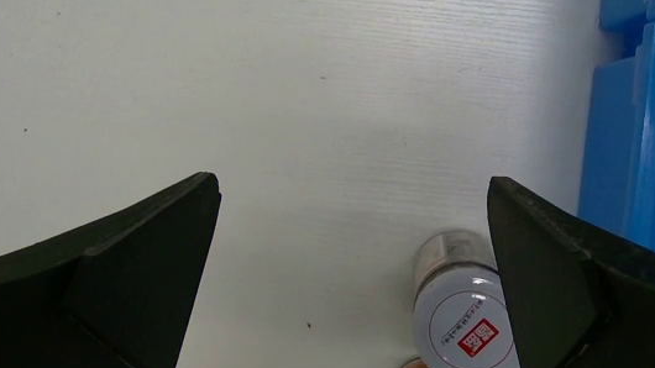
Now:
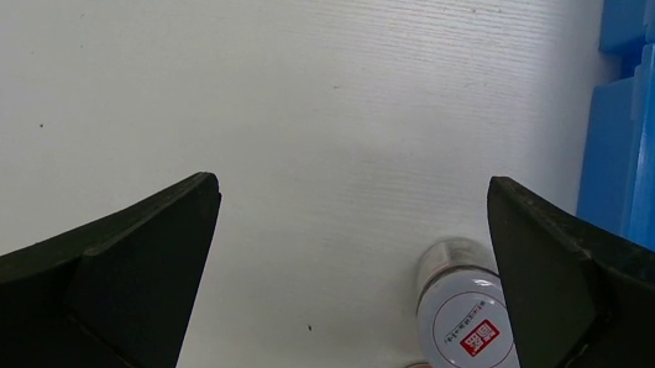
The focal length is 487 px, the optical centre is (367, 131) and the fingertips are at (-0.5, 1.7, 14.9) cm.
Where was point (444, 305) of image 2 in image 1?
[440, 304]
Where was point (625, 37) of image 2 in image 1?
[627, 14]
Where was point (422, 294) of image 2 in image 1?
[418, 292]
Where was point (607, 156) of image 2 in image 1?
[609, 140]
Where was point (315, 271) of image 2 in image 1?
[312, 266]
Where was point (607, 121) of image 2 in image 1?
[609, 104]
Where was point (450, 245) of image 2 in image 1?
[448, 237]
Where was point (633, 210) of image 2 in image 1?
[637, 196]
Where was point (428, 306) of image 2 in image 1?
[424, 306]
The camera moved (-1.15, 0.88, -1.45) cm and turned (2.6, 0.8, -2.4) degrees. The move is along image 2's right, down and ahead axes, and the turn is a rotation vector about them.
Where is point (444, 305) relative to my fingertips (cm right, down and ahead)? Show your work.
Match in image 1: (440, 304)
Lens distortion: small
Corrected for the turn = (440, 304) rotated by (-2.6, -0.8, 2.4) degrees = (426, 332)
Disparity in y = 332 - 305 = 27 px
Pixels from centre = 332 - 131 = 201 px
Depth = (focal length * move down - pixels from centre * move ahead) / disparity = (487 * 0.88 - 201 * (-1.45)) / 27 = (428.56 - (-291.45)) / 27 = 720.01 / 27 = 26.7 cm
Right of the camera = (x - centre x) * depth / focal length = (444 - 367) * 26.7 / 487 = 4.2 cm
Down from the camera = (y - centre y) * depth / focal length = (305 - 131) * 26.7 / 487 = 9.5 cm
Offset = (right, down, depth) - fingertips = (4.2, 9.5, 26.7) - (-0.5, 1.7, 14.9) = (4.7, 7.8, 11.8) cm
Between the fingers? no
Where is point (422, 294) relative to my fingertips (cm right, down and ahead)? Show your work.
Match in image 1: (418, 292)
Lens distortion: small
Corrected for the turn = (418, 292) rotated by (-2.6, -0.8, 2.4) degrees = (405, 319)
Disparity in y = 319 - 294 = 25 px
Pixels from centre = 319 - 131 = 188 px
Depth = (focal length * move down - pixels from centre * move ahead) / disparity = (487 * 0.88 - 188 * (-1.45)) / 25 = (428.56 - (-272.6)) / 25 = 701.16 / 25 = 28.0 cm
Right of the camera = (x - centre x) * depth / focal length = (422 - 367) * 28.0 / 487 = 3.2 cm
Down from the camera = (y - centre y) * depth / focal length = (294 - 131) * 28.0 / 487 = 9.4 cm
Offset = (right, down, depth) - fingertips = (3.2, 9.4, 28.0) - (-0.5, 1.7, 14.9) = (3.7, 7.7, 13.1) cm
Between the fingers? no
